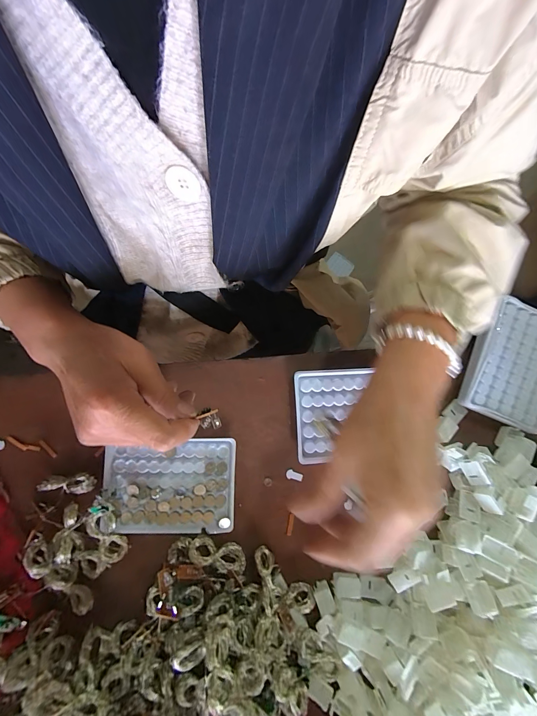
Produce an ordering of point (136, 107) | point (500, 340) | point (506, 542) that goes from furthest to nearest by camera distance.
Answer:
point (500, 340), point (506, 542), point (136, 107)

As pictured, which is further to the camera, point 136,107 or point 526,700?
point 526,700

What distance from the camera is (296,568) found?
304mm

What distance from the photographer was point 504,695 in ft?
0.838

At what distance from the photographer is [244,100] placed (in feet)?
0.509

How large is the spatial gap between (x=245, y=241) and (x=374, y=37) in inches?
5.03

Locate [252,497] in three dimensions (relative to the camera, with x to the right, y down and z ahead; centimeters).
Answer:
(-1.7, 14.5, 30.4)

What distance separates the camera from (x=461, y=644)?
0.887 feet

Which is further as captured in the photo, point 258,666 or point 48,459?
point 48,459

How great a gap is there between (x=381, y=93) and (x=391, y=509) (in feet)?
0.773

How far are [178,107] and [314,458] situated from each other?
30.4 cm

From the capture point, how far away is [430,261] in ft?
0.748

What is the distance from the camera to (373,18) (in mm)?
131

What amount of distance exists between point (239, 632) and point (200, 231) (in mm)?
355

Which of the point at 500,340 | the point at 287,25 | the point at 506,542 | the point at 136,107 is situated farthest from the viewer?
the point at 500,340

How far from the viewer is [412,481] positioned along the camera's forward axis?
17.6 centimetres

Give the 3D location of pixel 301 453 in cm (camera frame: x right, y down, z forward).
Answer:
(3.5, 9.9, 30.3)

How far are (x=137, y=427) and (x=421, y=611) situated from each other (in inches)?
12.69

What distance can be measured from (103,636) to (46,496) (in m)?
0.137

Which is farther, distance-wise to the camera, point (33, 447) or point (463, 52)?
point (33, 447)

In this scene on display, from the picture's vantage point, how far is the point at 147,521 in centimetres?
29.3

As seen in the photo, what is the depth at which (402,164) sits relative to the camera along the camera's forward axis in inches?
7.14

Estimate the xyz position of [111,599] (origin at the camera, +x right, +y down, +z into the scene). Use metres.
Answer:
(-0.151, 0.232, 0.280)
